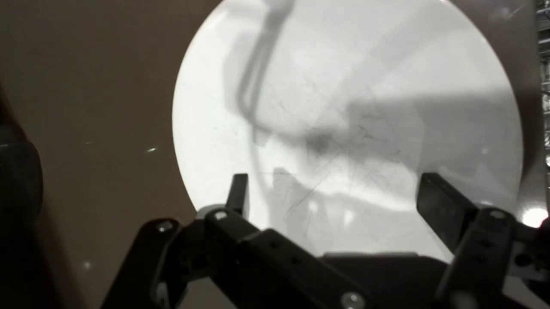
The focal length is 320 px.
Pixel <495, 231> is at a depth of 102 mm.
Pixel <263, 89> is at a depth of 201 mm.
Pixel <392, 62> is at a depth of 160 mm.
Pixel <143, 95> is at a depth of 258 mm.
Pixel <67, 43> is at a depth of 286 mm.
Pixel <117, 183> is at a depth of 309 mm.
